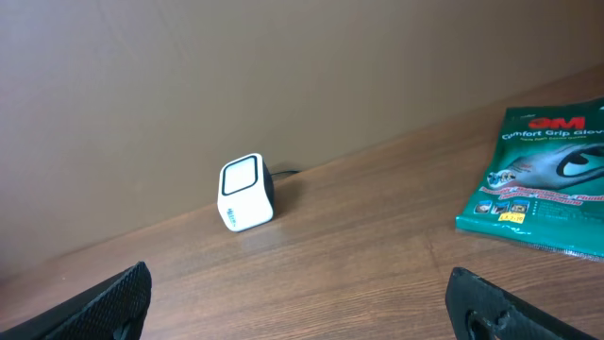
Input: How far is the green glove pack near (535, 204) from the end of the gripper fingers? Tell me briefly.
Output: About 0.324m from the green glove pack near (535, 204).
